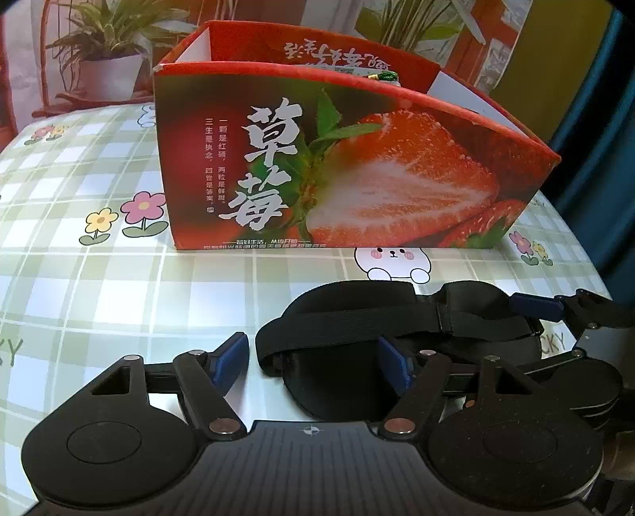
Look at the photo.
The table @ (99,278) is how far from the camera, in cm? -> 16.3 cm
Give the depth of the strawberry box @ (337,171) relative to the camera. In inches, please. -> 6.4 in
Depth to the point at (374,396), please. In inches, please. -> 5.6 in
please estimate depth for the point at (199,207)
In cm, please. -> 16.5 cm
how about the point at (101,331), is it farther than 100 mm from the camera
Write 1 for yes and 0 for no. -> 1
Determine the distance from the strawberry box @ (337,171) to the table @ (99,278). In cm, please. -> 17.2 cm
